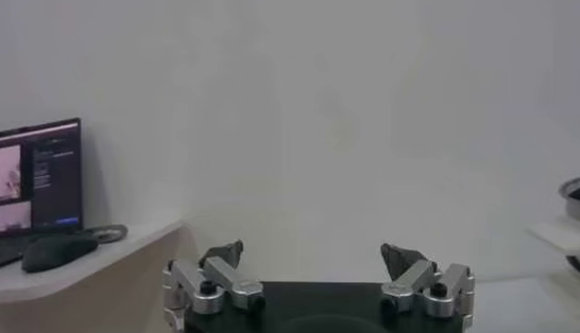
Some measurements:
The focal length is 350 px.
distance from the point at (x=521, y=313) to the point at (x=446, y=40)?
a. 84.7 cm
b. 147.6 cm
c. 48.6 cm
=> c
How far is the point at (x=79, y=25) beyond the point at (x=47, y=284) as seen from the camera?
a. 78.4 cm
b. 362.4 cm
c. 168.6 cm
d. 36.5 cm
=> d
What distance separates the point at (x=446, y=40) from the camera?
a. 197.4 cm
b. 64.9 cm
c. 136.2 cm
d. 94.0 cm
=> b
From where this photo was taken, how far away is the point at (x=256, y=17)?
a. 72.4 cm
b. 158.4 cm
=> a
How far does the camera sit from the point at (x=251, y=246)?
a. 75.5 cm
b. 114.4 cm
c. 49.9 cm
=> a
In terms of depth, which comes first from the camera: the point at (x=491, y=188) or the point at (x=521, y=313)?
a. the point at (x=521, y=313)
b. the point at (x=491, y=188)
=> a
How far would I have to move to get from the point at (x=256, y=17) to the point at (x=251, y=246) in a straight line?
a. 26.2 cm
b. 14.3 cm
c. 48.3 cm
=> c
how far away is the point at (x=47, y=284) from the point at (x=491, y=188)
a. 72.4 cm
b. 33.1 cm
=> a
